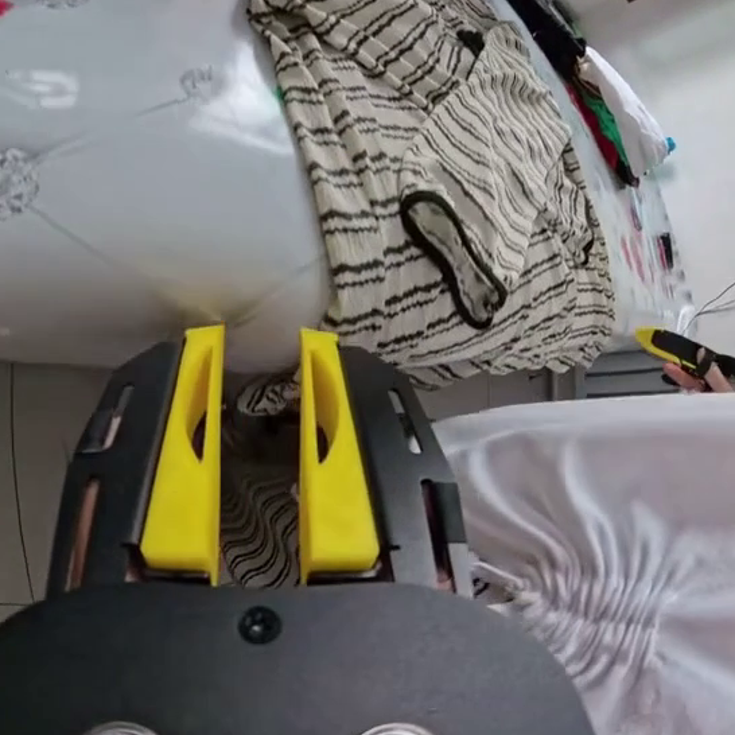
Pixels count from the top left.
**From this vantage point, how far off is the striped long sleeve at x=426, y=133, in millimeters?**
245

**Which has more distance from the camera: point x=413, y=6 or point x=167, y=302?**
point x=413, y=6

**Less than 90mm between the lens and point x=186, y=26? Reply YES or NO.**
NO.

**Verify: point x=102, y=304 has smaller depth from the camera than point x=391, y=531. Reply YES or NO.**
NO.

**depth from camera for point x=330, y=283
Give it in millimeters.**
189

**the camera and point x=155, y=234 more than 68mm apart? Reply YES or NO.**
YES.

**What's the straight distance from point x=391, y=531 over to the striped long sleeve at x=426, y=133, in millimeters?**
267

